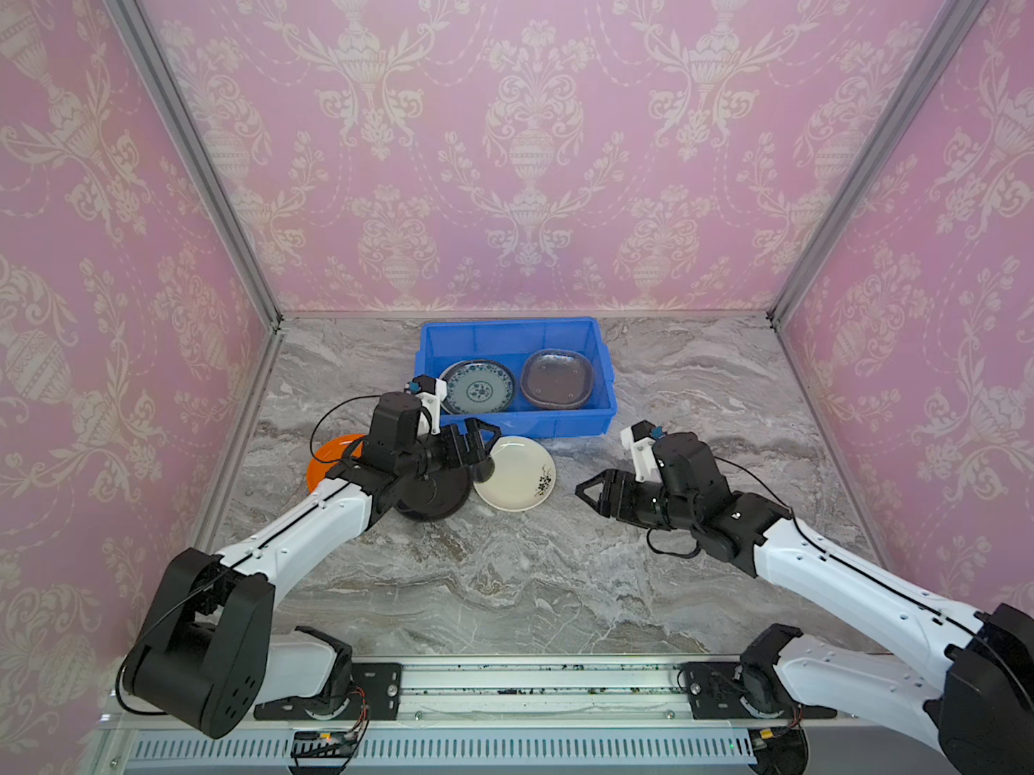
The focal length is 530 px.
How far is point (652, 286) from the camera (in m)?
1.211
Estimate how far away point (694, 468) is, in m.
0.623
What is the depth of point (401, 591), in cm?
85.0
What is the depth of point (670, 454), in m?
0.641
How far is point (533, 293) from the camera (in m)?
1.228
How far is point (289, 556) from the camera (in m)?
0.500
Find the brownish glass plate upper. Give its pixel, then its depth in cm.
(556, 377), 110.0 cm
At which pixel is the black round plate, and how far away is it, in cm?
(433, 493), 77.0 cm
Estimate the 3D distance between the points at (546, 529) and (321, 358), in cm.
61.1
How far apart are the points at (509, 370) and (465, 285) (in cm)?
24.8
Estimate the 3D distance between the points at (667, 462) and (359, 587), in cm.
53.4
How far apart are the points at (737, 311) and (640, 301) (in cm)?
24.3
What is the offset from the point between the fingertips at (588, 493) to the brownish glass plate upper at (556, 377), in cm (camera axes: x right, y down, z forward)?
-2.0, -17.2, 27.9
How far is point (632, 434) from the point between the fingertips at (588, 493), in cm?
11.9
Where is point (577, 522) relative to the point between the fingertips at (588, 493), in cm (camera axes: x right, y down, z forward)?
-0.3, 7.4, 9.6
